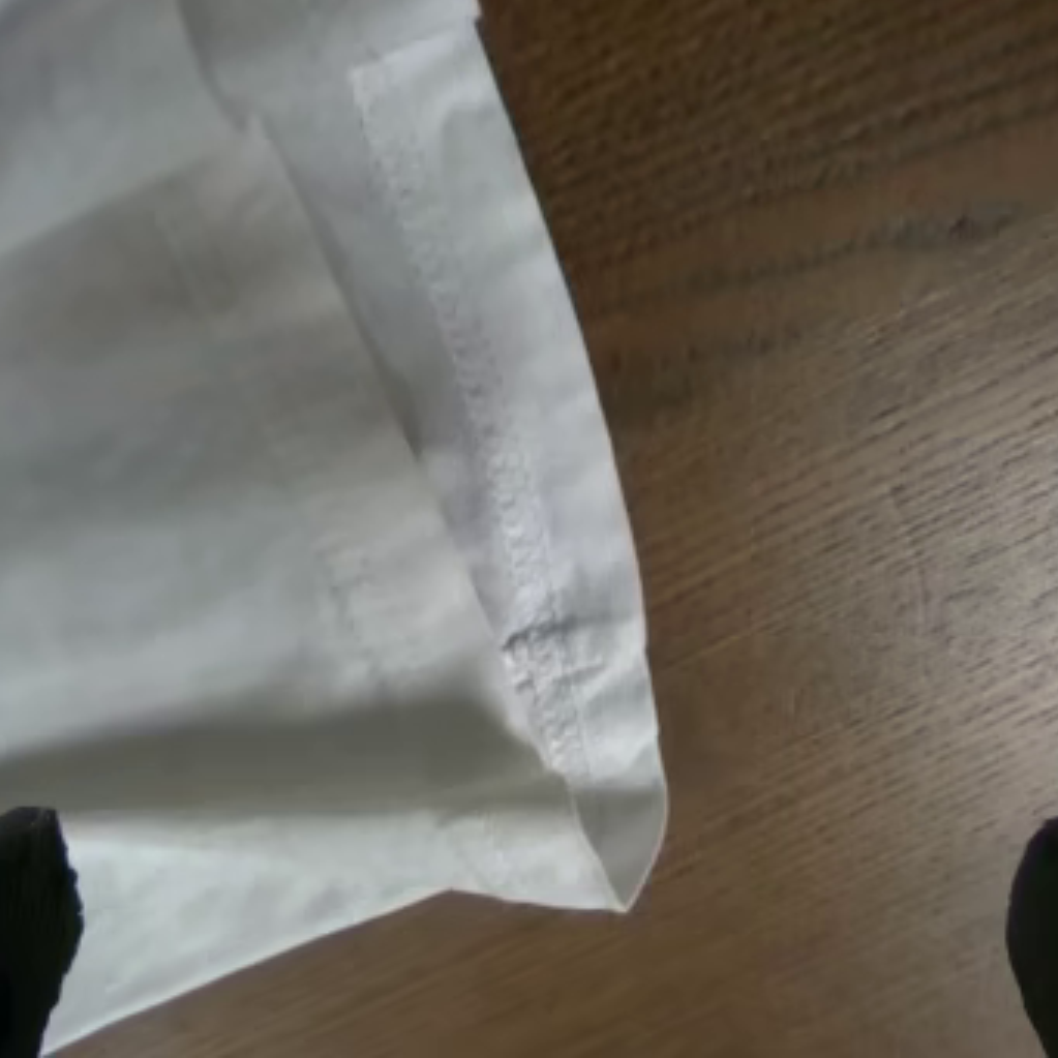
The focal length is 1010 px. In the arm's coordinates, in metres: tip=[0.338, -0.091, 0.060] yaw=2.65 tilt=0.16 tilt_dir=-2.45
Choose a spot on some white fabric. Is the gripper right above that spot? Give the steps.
White fabric: at (94, 494)
Going straight down, the gripper lands at: (517, 591)
Error right in the image ≈ -0.065 m
Error up in the image ≈ 0.017 m
Image right, in the arm's axes = (cos(yaw), sin(yaw)) = (cos(2.65), sin(2.65)) = (-0.882, 0.472)
Image up, in the arm's axes = (-sin(yaw), cos(yaw)) = (-0.472, -0.882)
Move = error right × image right + error up × image up = -0.065 × (-0.882, 0.472) + 0.017 × (-0.472, -0.882) = (0.049, -0.046) m
New position = tip + move = (0.338, -0.091) + (0.049, -0.046) = (0.387, -0.137) m
Distance to move = √(0.049² + (-0.046)²) = 0.067 m
Lined up (within 0.02 m)? 0.067 ≥ 0.02, so no
